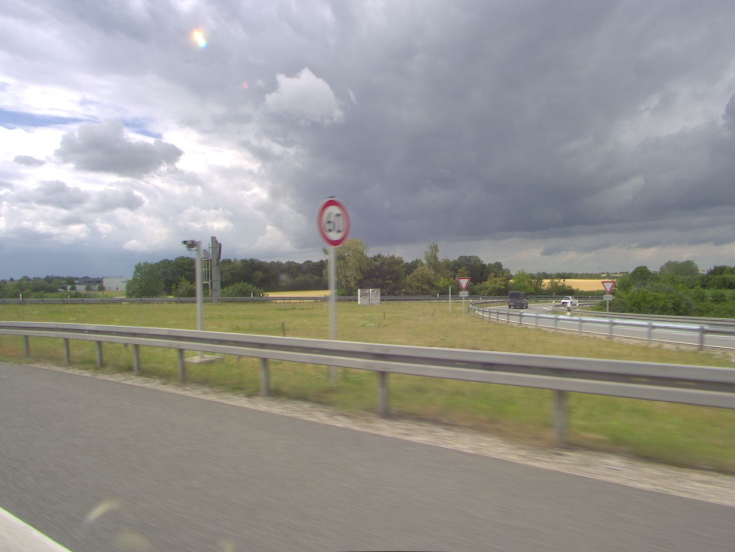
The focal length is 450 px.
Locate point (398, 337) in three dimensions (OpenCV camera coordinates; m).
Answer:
(1.20, 2.30, 17.60)

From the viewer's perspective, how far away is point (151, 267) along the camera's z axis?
6627 cm

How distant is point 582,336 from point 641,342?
2.91 metres

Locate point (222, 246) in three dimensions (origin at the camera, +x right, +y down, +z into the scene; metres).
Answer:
(-18.41, -3.61, 58.25)

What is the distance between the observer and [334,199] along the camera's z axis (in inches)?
284

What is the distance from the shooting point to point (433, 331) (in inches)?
843

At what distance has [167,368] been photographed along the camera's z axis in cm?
868

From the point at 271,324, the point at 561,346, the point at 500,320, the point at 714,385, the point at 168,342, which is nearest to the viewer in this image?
the point at 168,342

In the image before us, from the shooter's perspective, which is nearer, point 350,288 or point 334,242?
point 334,242

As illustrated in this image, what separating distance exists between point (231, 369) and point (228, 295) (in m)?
57.9

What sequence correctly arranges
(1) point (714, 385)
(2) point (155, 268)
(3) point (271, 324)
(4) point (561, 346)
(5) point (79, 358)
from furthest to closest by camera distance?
(2) point (155, 268) > (3) point (271, 324) > (4) point (561, 346) > (5) point (79, 358) > (1) point (714, 385)

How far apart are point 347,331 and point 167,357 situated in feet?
29.1

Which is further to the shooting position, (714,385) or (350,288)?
(350,288)

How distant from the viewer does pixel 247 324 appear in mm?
22750

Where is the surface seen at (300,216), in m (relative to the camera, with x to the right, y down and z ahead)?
(-1.01, -0.87, 6.90)

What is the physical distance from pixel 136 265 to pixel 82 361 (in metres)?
62.6

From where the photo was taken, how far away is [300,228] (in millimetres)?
6995

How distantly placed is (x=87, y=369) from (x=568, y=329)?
20.9 metres

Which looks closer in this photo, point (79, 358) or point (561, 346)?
point (79, 358)

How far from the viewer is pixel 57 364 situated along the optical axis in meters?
9.62

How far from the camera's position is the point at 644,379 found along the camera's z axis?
911 centimetres

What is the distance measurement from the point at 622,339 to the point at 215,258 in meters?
45.2

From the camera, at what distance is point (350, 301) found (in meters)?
60.2
